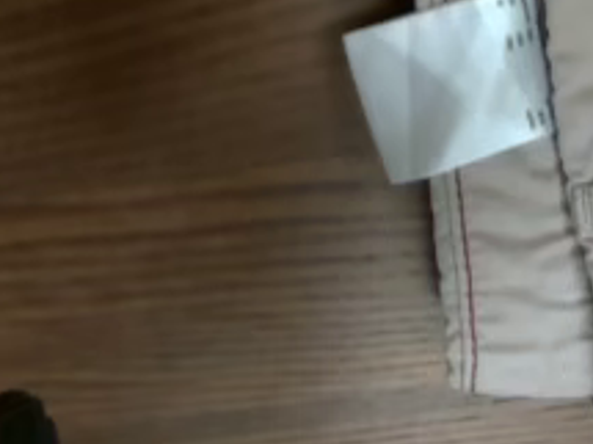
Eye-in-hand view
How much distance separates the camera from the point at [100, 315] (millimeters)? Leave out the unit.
261
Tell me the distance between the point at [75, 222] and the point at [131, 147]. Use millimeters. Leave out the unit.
26
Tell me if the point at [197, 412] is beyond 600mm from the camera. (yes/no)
No.
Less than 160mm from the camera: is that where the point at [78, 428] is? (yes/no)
No.
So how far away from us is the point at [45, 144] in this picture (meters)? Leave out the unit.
0.240
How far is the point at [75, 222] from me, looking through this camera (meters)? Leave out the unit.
0.249
